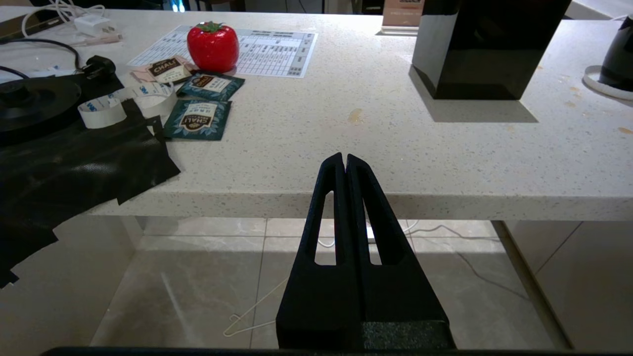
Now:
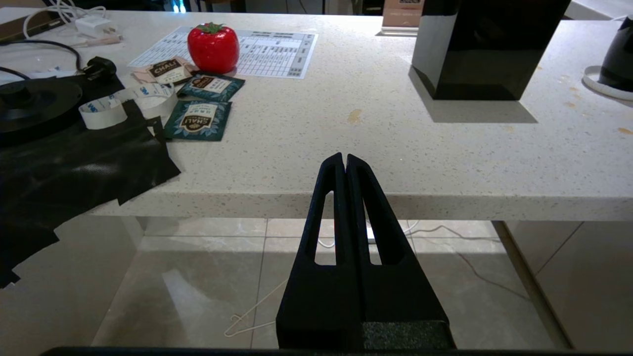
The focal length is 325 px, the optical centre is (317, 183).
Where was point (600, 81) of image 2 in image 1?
[600, 80]
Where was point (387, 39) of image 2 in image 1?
[387, 38]
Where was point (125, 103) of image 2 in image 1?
[124, 102]
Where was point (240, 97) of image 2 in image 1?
[240, 96]
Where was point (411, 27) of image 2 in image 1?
[411, 26]
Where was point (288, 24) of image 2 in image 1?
[287, 23]
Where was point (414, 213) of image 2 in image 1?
[415, 212]
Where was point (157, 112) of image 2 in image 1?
[156, 112]
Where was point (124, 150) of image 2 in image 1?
[124, 149]
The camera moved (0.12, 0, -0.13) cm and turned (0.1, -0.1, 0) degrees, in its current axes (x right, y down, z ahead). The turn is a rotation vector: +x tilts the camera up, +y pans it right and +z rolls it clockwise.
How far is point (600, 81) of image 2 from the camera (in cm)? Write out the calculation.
Match in image 1: (600, 80)
Lens distortion: small
Corrected for the turn = (600, 80) rotated by (-0.1, 0.1, 0) degrees = (601, 80)
Disparity in x = 601 - 600 = 1 px, too small to triangulate
Estimated depth ≈ 51.8 cm
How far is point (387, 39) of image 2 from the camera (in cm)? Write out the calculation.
Match in image 1: (387, 38)
Lens distortion: small
Corrected for the turn = (387, 38) rotated by (-0.1, 0.1, 0) degrees = (388, 39)
Disparity in x = 388 - 387 = 1 px, too small to triangulate
Estimated depth ≈ 66.6 cm
